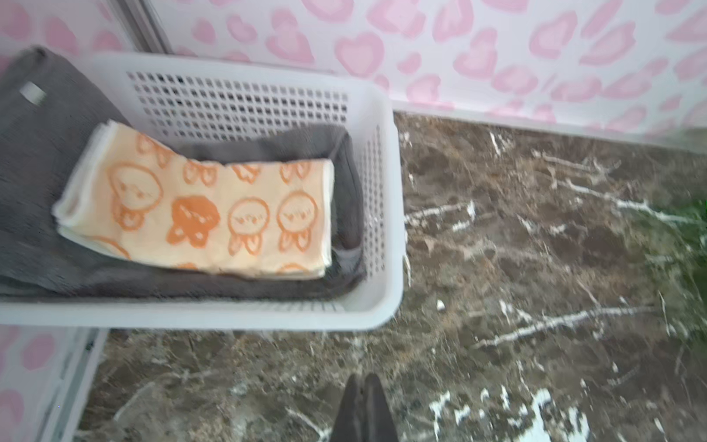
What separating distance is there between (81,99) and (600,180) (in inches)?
27.03

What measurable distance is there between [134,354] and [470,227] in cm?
42.3

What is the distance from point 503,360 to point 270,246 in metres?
0.300

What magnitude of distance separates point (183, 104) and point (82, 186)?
15.2cm

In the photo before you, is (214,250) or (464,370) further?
(464,370)

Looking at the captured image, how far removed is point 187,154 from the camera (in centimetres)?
37.1

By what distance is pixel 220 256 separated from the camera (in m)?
0.306

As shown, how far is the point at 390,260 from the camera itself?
0.884 feet

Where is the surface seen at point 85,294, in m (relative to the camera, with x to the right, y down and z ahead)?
(-0.227, 0.058, 0.255)

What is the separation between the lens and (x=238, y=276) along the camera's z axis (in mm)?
307

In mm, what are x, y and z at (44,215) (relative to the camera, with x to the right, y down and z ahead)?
(-246, -4, 240)

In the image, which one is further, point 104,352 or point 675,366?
point 675,366

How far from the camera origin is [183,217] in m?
0.315

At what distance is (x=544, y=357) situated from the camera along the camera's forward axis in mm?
353

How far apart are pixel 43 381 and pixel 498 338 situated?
1.665 feet

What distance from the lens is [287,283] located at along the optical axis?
0.319 metres

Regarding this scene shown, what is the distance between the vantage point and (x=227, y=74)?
0.339 meters

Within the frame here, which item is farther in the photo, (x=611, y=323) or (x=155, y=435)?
(x=611, y=323)

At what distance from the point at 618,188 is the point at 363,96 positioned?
1.465 ft

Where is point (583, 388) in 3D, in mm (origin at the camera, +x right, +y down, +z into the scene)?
(277, 188, 344)

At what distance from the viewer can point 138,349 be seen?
1.025 feet

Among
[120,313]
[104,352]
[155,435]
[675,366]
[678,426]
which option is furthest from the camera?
[675,366]

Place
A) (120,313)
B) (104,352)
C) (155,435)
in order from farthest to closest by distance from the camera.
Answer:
(104,352), (155,435), (120,313)
